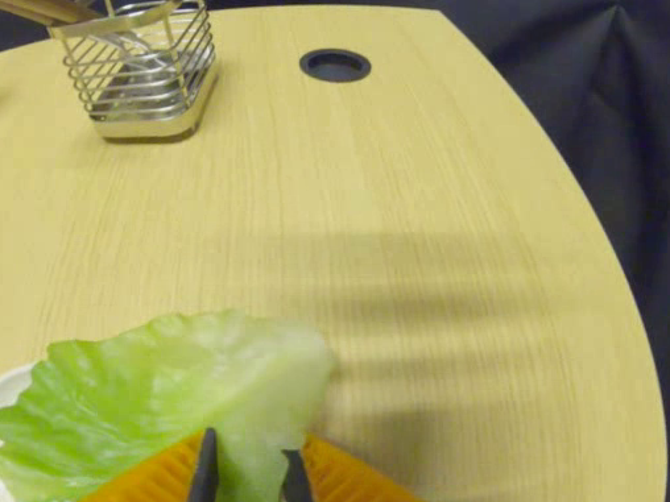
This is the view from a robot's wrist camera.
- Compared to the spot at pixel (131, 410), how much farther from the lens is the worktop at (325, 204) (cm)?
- 9.9 cm
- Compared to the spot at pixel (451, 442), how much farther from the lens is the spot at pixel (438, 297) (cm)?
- 4.5 cm
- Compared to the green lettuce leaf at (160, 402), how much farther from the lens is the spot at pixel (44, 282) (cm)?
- 4.7 cm
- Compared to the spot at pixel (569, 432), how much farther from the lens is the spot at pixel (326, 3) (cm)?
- 36.1 cm
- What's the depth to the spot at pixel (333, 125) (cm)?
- 27.7 cm
